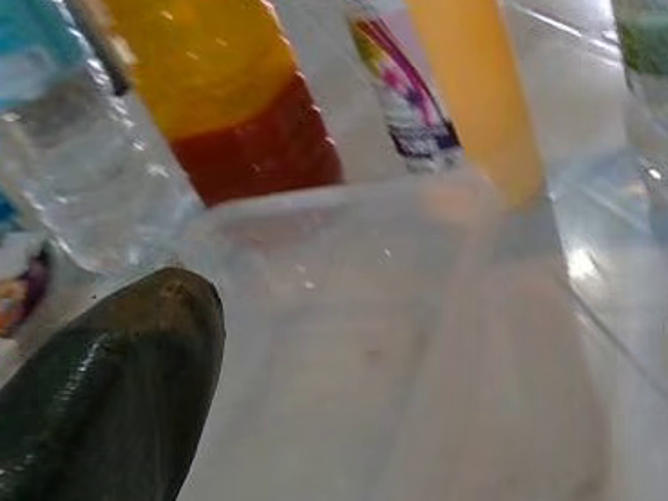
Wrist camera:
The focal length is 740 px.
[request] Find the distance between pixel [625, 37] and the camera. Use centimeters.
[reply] roughly 20.8 centimeters
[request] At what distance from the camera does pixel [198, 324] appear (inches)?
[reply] roughly 3.4 inches
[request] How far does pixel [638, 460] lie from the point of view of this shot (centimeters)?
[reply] roughly 16.9 centimeters
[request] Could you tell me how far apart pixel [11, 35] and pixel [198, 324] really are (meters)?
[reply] roughly 0.253 meters
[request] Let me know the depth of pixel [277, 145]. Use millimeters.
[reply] roughly 283 millimeters
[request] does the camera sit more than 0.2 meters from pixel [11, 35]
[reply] yes
